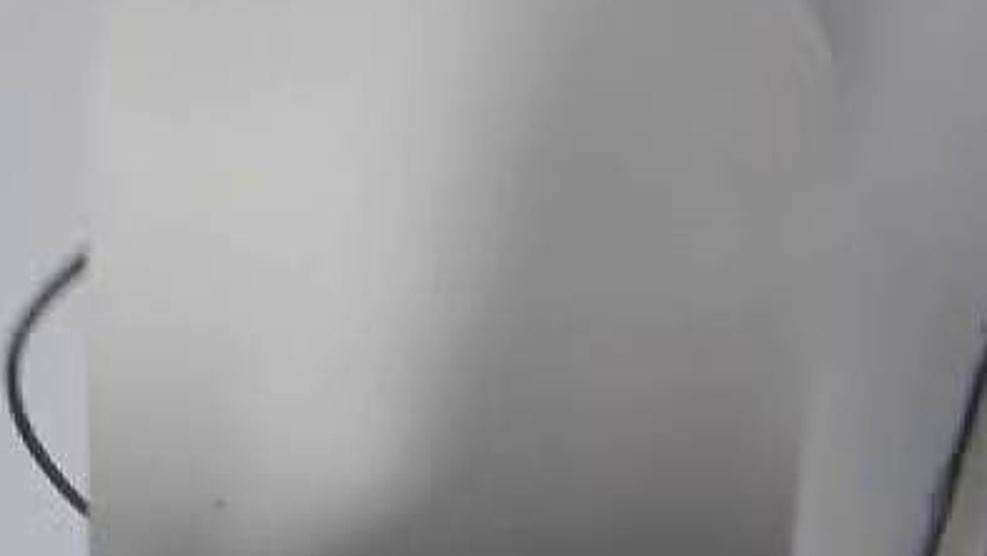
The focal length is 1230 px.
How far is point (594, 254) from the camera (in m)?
0.102
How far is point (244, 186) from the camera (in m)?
0.103
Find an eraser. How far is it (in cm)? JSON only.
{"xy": [447, 457], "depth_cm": 10.5}
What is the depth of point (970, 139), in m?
0.220
